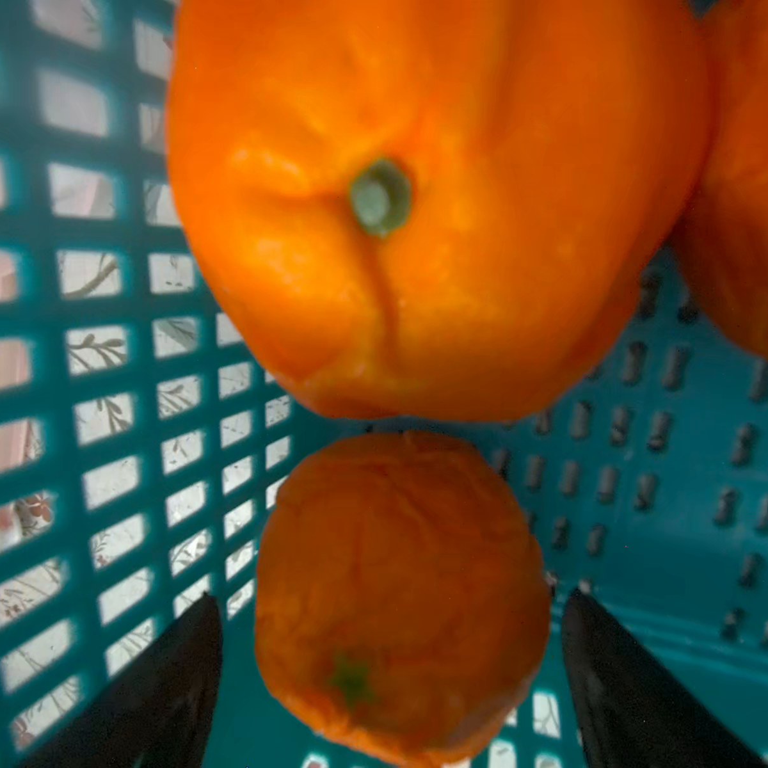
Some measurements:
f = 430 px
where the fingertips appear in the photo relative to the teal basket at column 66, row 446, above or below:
below
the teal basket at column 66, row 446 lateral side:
left
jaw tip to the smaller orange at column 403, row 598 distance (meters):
0.02
